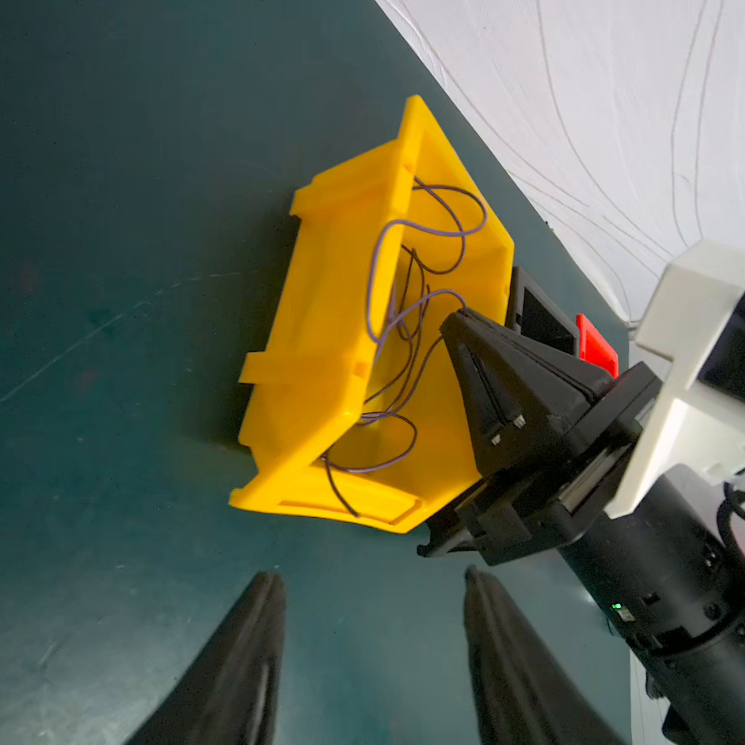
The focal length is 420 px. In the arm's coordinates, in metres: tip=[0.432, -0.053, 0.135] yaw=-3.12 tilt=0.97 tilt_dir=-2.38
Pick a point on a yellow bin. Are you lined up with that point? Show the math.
Yellow bin: at (313, 376)
Spot straight below the gripper: (162, 511)
Offset right in the image ≈ 0.030 m
Offset up in the image ≈ 0.052 m
Image right, in the arm's axes = (cos(yaw), sin(yaw)) = (cos(-3.12), sin(-3.12)) = (-1.000, -0.022)
Image up, in the arm's axes = (-sin(yaw), cos(yaw)) = (0.022, -1.000)
Move = offset right × image right + offset up × image up = 0.030 × (-1.000, -0.022) + 0.052 × (0.022, -1.000) = (-0.029, -0.053) m
Target = tip + move = (0.432, -0.053) + (-0.029, -0.053) = (0.403, -0.106) m
Length of the move = √((-0.029)² + (-0.053)²) = 0.060 m
Lined up (within 0.02 m)? 0.060 ≥ 0.02, so no
